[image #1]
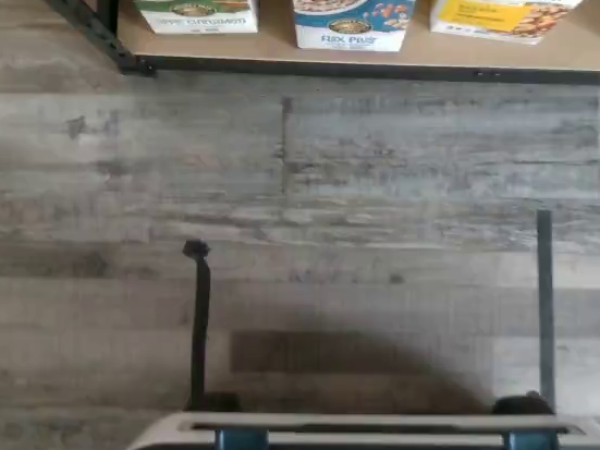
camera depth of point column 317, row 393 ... 88cm
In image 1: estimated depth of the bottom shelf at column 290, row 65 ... 84cm
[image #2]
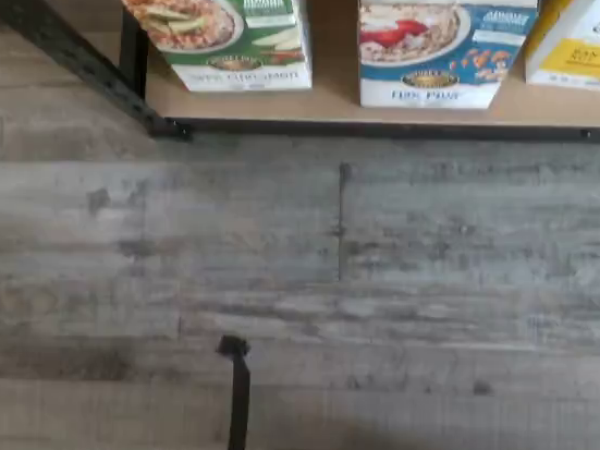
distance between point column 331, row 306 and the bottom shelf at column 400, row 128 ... 21cm
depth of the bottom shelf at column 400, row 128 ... 69cm
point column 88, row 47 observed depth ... 51cm
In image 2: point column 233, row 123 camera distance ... 70cm
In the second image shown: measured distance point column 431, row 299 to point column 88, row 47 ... 42cm
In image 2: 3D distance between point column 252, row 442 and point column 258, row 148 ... 33cm
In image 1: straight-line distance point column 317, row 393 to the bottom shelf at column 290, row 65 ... 43cm
